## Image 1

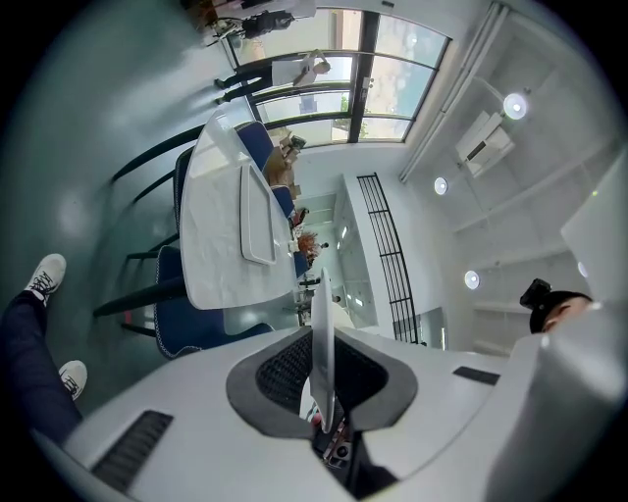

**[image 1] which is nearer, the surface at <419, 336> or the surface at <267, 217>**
The surface at <267, 217>.

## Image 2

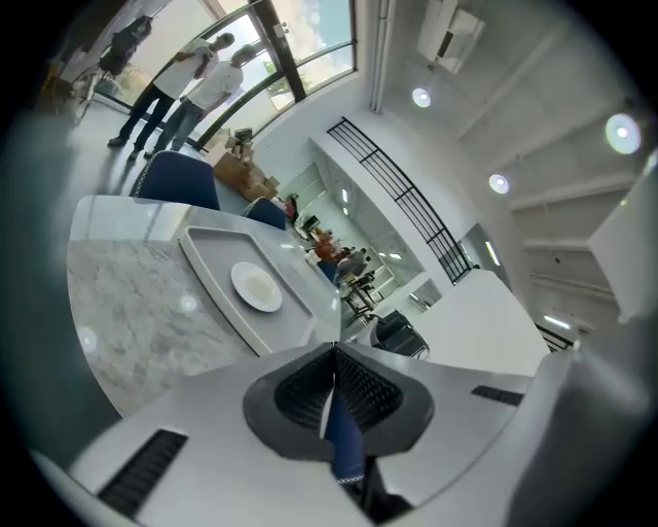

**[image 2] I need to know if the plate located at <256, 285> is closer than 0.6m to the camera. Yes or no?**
Yes.

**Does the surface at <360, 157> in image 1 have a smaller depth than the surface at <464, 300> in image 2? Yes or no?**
No.

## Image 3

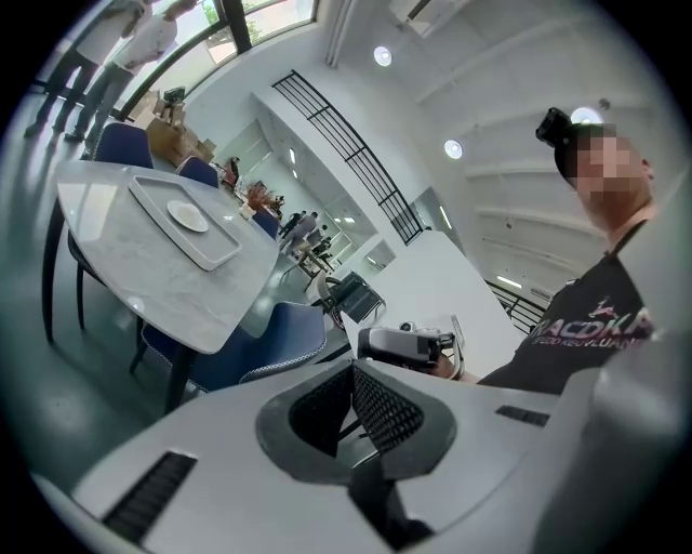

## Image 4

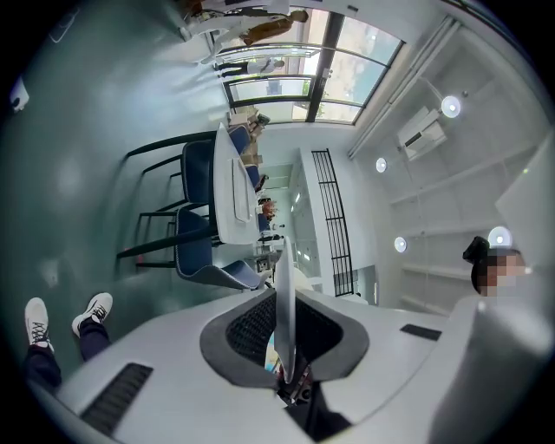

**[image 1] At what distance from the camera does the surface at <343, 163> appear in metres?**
4.27m.

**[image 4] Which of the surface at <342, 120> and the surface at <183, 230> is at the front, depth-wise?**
The surface at <183, 230>.

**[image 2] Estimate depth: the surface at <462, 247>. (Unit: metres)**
3.80m.

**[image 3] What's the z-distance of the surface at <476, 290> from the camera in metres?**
2.45m.

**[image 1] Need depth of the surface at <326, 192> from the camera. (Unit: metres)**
5.60m.

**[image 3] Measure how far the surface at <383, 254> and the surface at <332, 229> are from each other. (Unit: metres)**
2.21m.

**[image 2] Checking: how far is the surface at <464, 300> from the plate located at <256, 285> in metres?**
4.24m.

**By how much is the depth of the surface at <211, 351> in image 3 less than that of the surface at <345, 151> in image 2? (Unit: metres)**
3.56m.

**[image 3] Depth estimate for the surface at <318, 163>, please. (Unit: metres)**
3.67m.

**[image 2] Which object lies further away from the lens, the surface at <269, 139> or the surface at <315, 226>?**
The surface at <315, 226>.

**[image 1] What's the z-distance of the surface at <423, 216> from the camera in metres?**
4.33m.

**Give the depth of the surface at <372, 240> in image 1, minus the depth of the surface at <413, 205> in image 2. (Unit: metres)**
0.62m.

